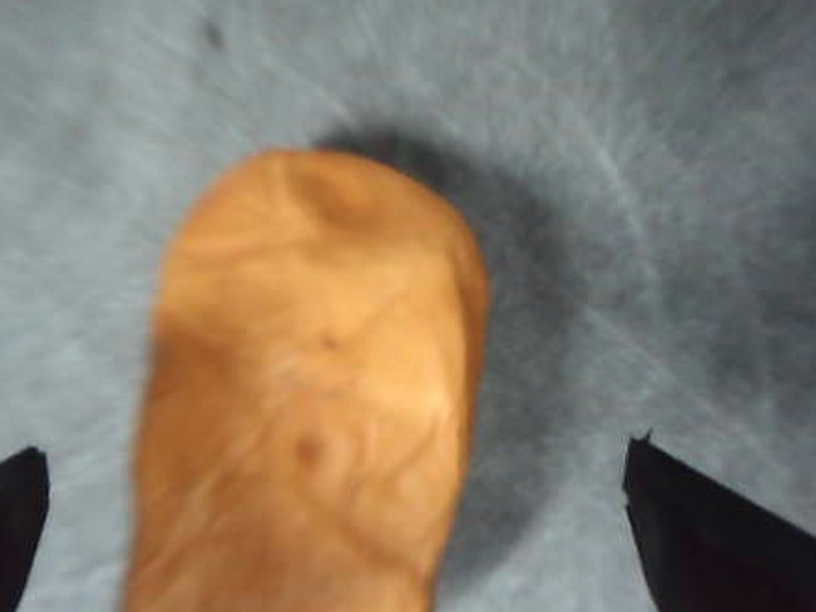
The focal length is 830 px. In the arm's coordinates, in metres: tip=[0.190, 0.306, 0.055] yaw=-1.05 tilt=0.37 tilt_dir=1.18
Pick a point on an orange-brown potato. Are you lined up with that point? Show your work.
Orange-brown potato: pixel (306, 425)
Where the gripper would land: (342, 472)
Gap right in the picture ≈ -0.005 m
Gap up in the picture ≈ 0.007 m
Picture right, in the arm's axes = (cos(yaw), sin(yaw)) = (cos(-1.05), sin(-1.05)) = (0.498, -0.867)
Picture up, in the arm's axes = (-sin(yaw), cos(yaw)) = (0.867, 0.498)
Move = gap right × picture right + gap up × picture up = -0.005 × (0.498, -0.867) + 0.007 × (0.867, 0.498) = (0.004, 0.008) m
Goal = tip + move = (0.190, 0.306) + (0.004, 0.008) = (0.194, 0.314) m
Distance to move = √(0.004² + 0.008²) = 0.009 m
Lined up (within 0.02 m)? 0.009 < 0.02, so yes
